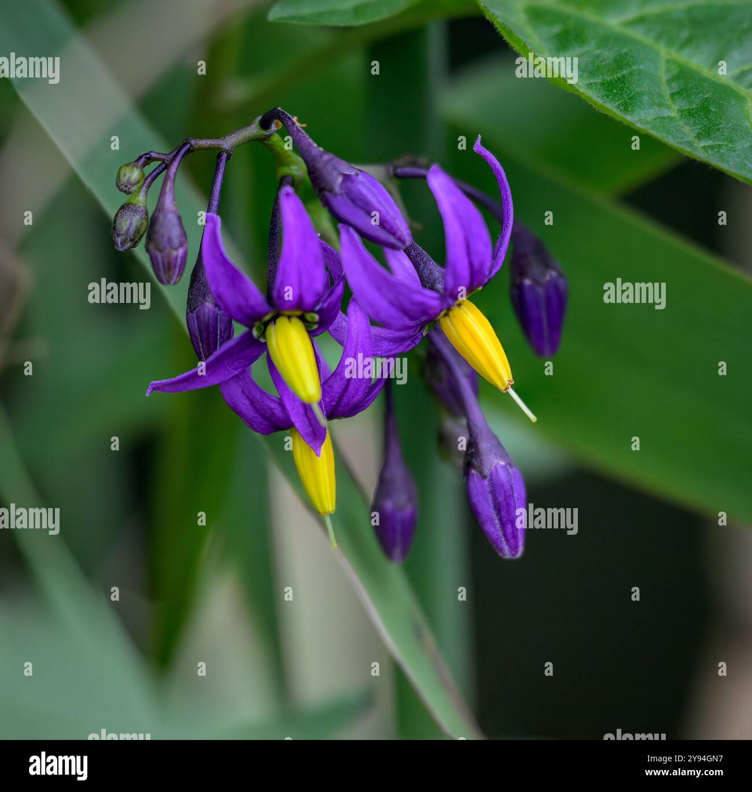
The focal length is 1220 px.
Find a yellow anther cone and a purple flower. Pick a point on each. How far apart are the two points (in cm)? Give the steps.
Yellow anther cone: pixel (317, 476), depth ≈ 7.9 cm
Purple flower: pixel (435, 284), depth ≈ 7.8 cm
Gap across the image ≈ 1.4 cm
Depth gap = 7.9 − 7.8 = 0.1 cm
Total distance = √(gap across the image² + depth gap²) = √(1.4² + 0.1²) = 1.4 cm
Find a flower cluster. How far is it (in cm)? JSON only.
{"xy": [360, 323], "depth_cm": 7.2}
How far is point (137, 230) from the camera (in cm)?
7.5
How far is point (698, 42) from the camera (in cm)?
8.5
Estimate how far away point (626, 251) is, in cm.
9.9
